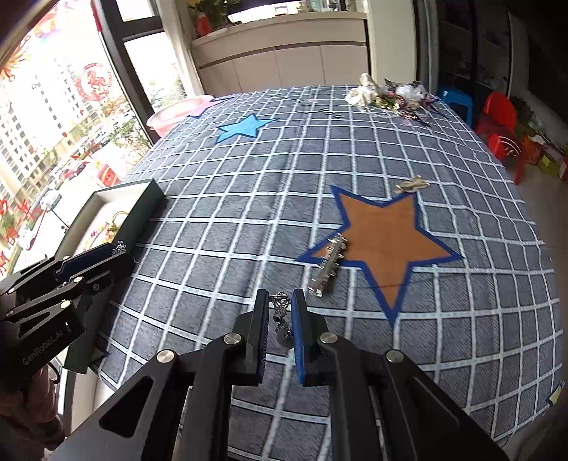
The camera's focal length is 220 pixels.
Operator: Judging by depth only, is the point at column 282, row 392 nearer to the viewer than the point at column 312, row 118? Format: JSON
Robot: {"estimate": true}
Operator: is the point at column 168, row 272 further away than 100 mm from cam
Format: JSON
Robot: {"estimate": true}
Operator: How far back from the lens is the point at column 243, row 129, in mm? Format: JSON
Robot: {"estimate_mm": 377}
